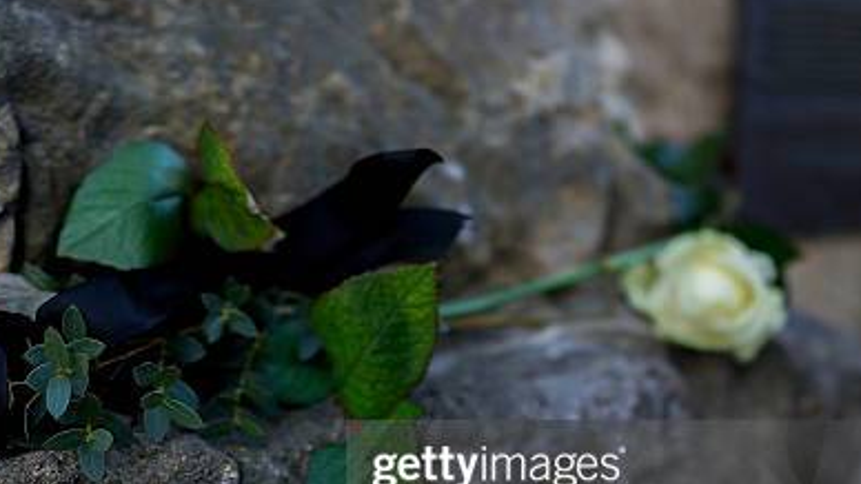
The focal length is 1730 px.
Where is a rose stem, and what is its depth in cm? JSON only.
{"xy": [549, 283], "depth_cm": 70.5}
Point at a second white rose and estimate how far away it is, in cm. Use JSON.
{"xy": [708, 294], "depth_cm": 68.1}
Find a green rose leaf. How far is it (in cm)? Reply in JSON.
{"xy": [378, 336], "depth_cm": 56.9}
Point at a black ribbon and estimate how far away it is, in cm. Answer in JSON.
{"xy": [180, 283], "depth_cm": 58.2}
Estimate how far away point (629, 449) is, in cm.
64.1
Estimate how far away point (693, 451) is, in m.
0.672
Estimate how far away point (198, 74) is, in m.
0.633
